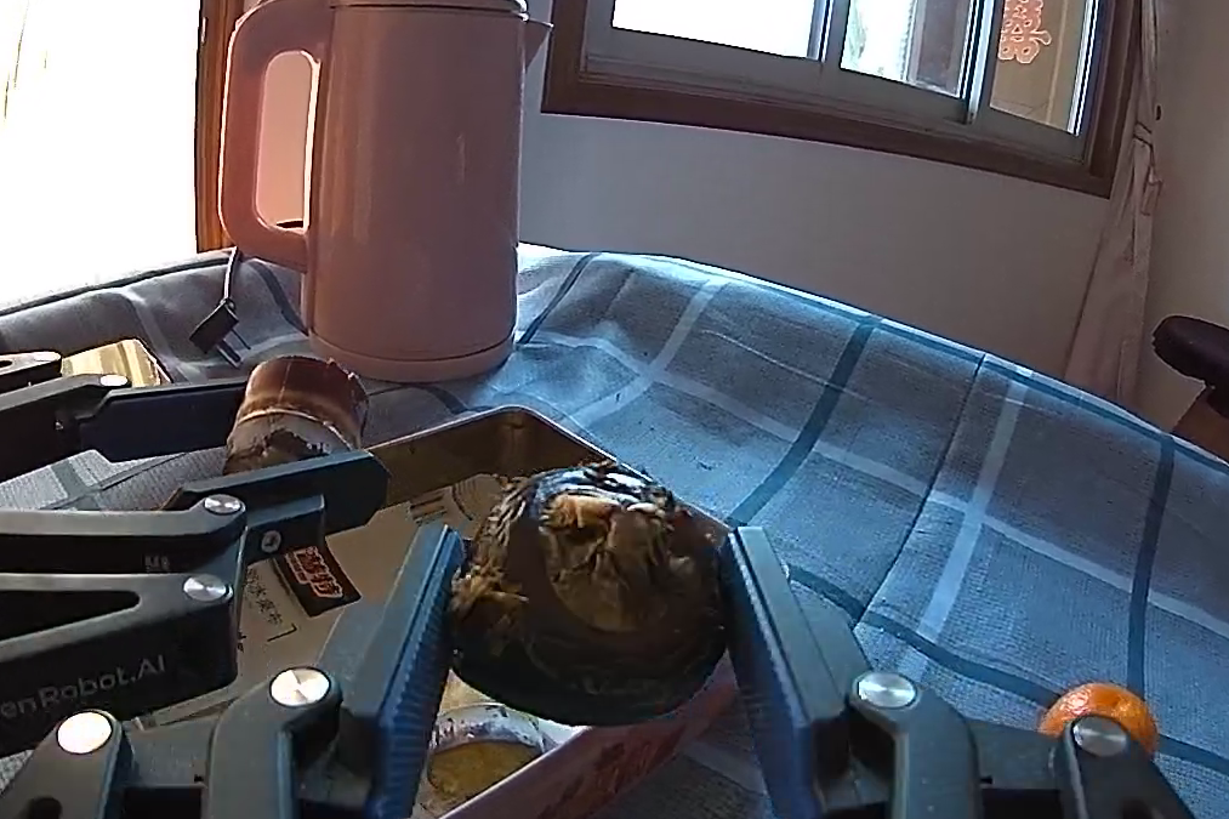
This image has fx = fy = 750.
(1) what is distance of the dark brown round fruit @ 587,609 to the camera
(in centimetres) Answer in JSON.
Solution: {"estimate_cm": 10.0}
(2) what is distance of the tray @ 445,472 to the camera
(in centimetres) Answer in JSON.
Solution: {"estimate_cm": 31.4}
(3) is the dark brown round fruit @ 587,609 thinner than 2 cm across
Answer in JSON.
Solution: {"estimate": false}
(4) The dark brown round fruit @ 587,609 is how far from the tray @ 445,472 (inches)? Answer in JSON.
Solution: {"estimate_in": 8.8}
